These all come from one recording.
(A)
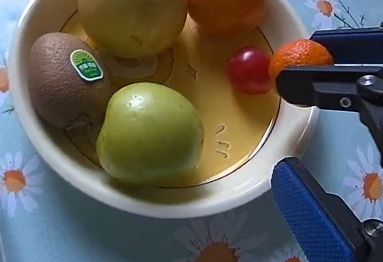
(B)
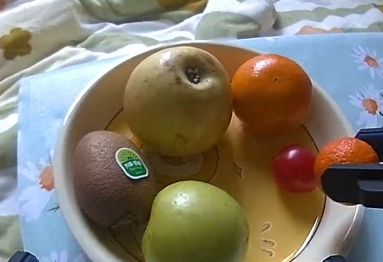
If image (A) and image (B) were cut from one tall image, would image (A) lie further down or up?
down

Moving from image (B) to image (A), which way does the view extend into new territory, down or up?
down

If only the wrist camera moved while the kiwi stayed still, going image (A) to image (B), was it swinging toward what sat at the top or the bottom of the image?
the top

